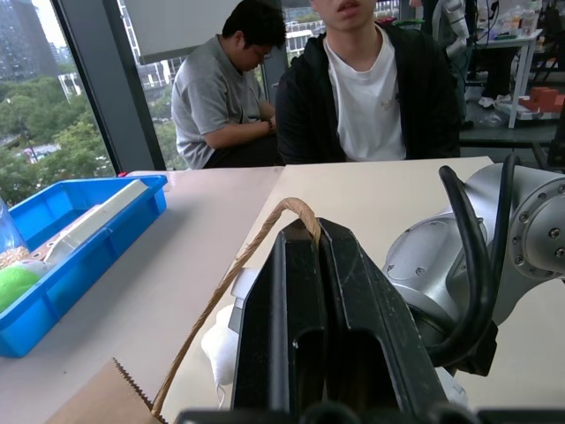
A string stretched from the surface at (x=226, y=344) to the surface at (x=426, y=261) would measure 17.7 centimeters.
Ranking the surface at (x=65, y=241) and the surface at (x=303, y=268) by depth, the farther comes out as the surface at (x=65, y=241).
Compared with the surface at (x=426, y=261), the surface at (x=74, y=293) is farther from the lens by 24.1 centimeters.
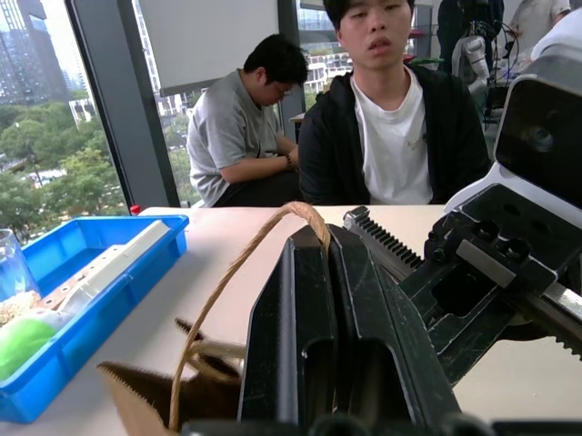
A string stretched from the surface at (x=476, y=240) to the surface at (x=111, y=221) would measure 60.9 centimeters.
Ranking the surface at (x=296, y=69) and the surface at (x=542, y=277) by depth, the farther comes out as the surface at (x=296, y=69).
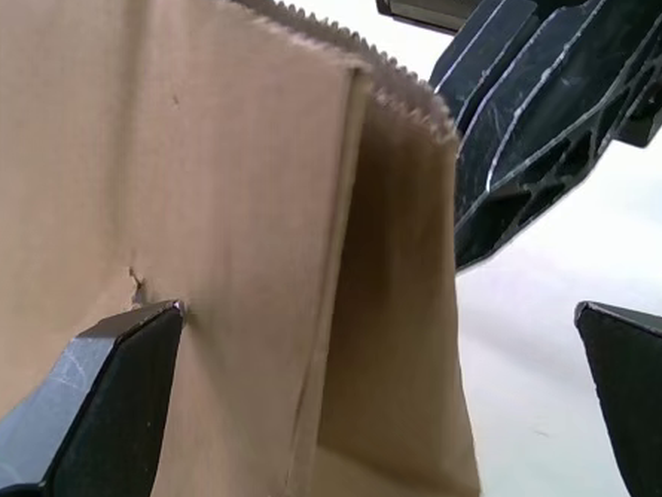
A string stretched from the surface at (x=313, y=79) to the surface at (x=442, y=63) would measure 3.4 centimeters.
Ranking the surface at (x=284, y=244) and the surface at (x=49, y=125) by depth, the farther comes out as the surface at (x=49, y=125).
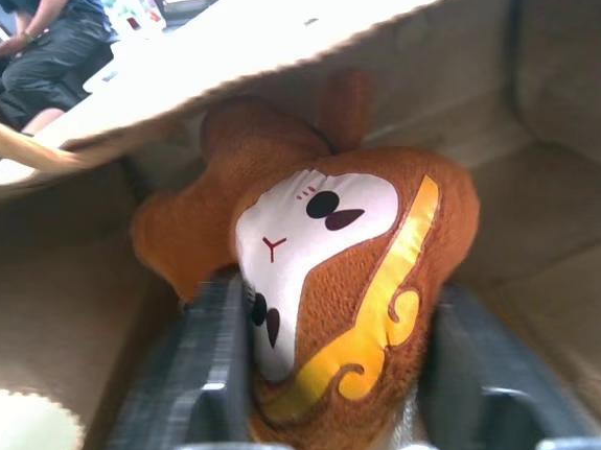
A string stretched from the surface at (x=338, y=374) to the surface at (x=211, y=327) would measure 2.2 centimeters.
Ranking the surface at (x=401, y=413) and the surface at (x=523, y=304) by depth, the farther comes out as the surface at (x=523, y=304).
